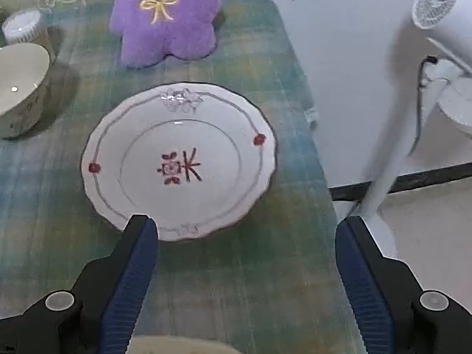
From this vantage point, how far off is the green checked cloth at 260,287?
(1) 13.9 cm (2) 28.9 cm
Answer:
2
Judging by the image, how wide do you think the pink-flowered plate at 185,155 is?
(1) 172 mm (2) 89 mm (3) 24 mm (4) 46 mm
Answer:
1
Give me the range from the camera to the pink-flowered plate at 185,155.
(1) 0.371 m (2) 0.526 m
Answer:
1
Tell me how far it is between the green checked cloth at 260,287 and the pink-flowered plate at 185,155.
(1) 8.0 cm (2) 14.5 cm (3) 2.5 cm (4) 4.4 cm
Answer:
2
